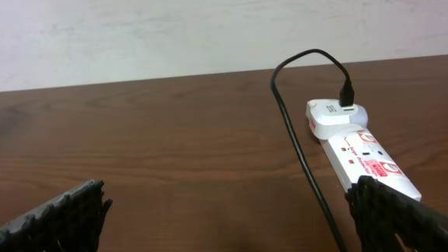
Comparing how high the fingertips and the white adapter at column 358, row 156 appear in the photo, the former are lower.
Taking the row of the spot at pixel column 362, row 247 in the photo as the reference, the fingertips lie above it.
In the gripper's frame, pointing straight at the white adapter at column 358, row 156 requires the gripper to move down.
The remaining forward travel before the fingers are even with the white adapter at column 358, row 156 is 18.2 centimeters.
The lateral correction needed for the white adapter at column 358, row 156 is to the right.
